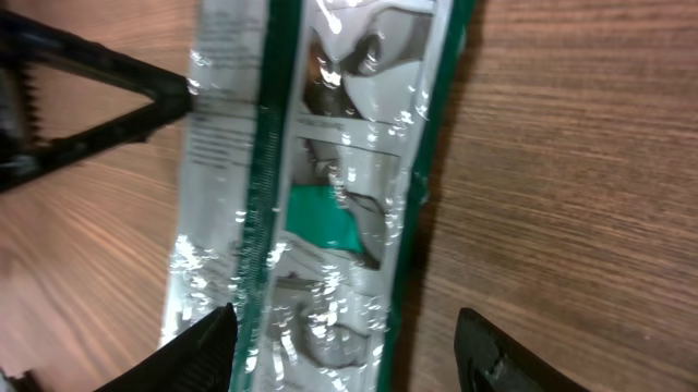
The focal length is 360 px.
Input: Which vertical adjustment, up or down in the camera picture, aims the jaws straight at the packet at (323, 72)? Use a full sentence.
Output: In this camera frame, the fingers aim at the packet once they move up.
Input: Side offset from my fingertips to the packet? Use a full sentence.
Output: Measured sideways from the fingers, the position of the packet is 8 millimeters left.
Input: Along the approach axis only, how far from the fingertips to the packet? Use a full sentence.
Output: Moving straight along its axis, the tool tip reaches the level of the packet after 62 millimeters.
